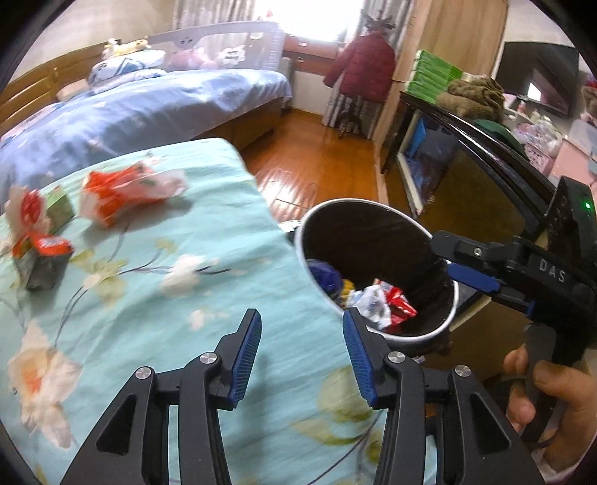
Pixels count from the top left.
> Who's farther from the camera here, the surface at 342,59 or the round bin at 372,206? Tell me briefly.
The surface at 342,59 is the more distant one.
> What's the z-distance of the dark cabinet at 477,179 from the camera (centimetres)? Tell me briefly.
Maybe 33.3 centimeters.
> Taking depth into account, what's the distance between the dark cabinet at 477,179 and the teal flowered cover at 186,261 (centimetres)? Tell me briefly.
roughly 48.6 centimeters
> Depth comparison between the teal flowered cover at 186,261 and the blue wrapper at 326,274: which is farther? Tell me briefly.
The blue wrapper is deeper.
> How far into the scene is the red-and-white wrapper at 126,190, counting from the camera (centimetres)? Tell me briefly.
15.9 centimeters, roughly.
